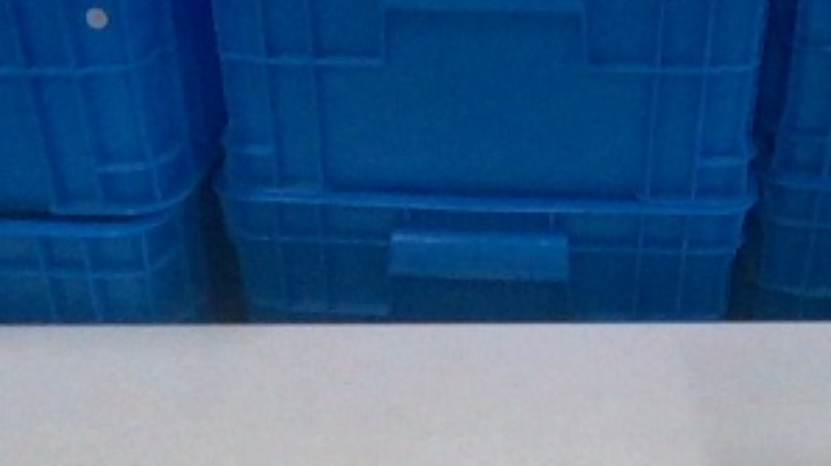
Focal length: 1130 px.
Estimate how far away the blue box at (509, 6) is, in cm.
59.0
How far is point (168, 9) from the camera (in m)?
0.584
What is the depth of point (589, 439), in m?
0.532
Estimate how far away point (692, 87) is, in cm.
60.6
